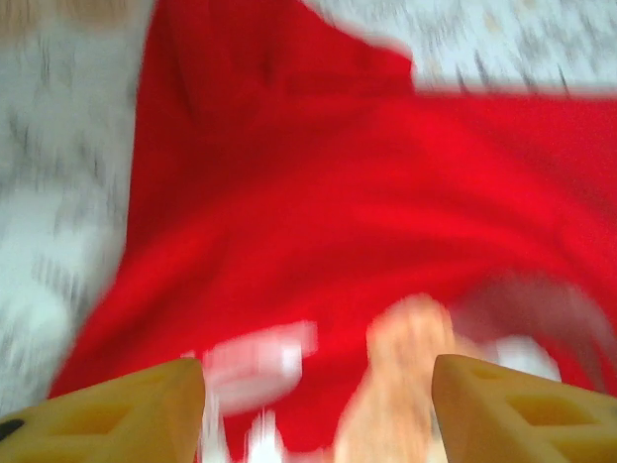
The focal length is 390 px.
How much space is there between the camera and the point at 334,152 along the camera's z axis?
0.20 meters

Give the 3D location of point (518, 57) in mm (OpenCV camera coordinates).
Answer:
(138, -114, 251)

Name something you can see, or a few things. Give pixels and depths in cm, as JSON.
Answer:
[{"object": "shirt", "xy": [318, 192], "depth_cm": 19.4}]

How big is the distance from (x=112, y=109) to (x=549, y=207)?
0.835 feet

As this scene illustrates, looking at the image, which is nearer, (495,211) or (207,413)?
(207,413)

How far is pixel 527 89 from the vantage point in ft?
0.82

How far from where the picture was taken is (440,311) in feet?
0.70

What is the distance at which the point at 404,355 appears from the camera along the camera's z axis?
8.03 inches

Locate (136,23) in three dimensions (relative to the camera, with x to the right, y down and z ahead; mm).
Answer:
(-78, -94, 174)

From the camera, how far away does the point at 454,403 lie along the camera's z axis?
8.1cm

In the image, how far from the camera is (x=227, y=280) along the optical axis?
0.576 ft

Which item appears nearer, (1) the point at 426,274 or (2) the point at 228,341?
(2) the point at 228,341

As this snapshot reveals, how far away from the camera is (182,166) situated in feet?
0.57

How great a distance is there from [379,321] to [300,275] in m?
0.05

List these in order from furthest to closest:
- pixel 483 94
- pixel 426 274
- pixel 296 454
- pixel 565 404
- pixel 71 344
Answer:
1. pixel 483 94
2. pixel 426 274
3. pixel 296 454
4. pixel 71 344
5. pixel 565 404

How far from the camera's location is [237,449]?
17.0 cm

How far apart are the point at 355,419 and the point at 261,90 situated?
0.17 meters

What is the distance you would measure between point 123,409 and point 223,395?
0.11 m
